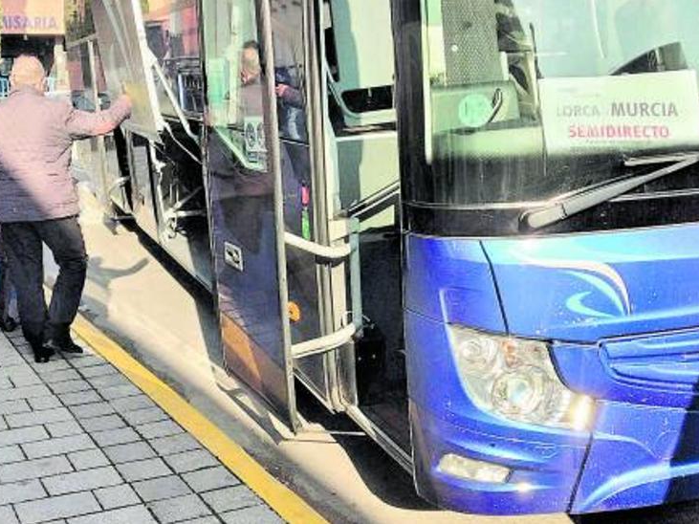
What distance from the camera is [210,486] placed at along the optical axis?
387cm

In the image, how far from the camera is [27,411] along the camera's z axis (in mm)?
4704

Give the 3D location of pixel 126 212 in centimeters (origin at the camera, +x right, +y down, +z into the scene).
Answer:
(-210, -46, 912)

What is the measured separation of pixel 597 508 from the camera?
299 centimetres

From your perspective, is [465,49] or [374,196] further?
[374,196]

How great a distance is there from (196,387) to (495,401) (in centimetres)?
264

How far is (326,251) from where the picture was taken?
3.55 meters

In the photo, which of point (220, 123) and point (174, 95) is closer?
point (220, 123)

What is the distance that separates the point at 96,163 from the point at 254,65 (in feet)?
20.8

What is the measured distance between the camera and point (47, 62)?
113 ft

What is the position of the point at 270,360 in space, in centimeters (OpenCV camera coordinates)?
(-32, 40, 399)

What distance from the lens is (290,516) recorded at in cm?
363

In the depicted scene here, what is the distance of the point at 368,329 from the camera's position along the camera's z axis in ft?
12.7

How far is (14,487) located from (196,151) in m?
3.48

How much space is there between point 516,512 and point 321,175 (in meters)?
1.32

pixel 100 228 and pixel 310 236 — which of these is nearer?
pixel 310 236

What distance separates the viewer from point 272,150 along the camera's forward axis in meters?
3.48

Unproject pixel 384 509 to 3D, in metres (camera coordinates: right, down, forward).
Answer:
(0.14, 0.96, 3.82)

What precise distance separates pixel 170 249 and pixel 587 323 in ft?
16.2

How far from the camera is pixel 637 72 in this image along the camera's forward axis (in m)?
3.05

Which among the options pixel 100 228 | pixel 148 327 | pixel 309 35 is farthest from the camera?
pixel 100 228

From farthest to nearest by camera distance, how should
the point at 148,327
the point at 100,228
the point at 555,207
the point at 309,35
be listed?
the point at 100,228
the point at 148,327
the point at 309,35
the point at 555,207

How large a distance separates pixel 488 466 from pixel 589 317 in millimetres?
548
